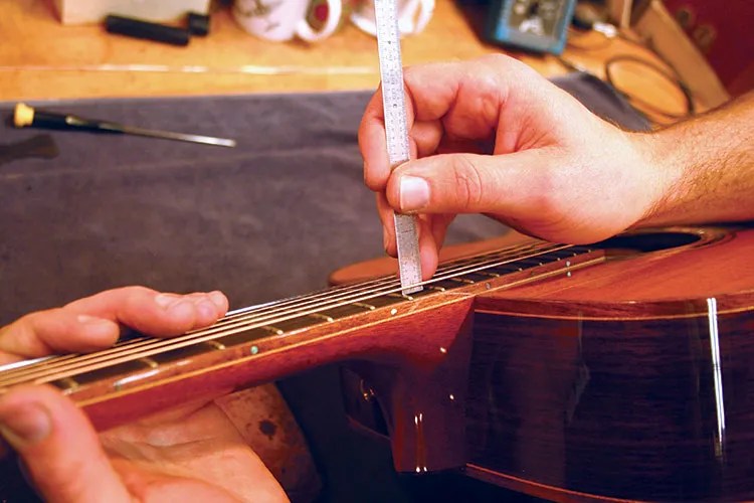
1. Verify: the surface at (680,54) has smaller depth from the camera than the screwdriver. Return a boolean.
false
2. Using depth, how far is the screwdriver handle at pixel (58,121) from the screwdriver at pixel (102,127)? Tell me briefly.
Best guess: 35 millimetres.
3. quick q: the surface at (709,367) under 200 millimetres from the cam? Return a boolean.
false
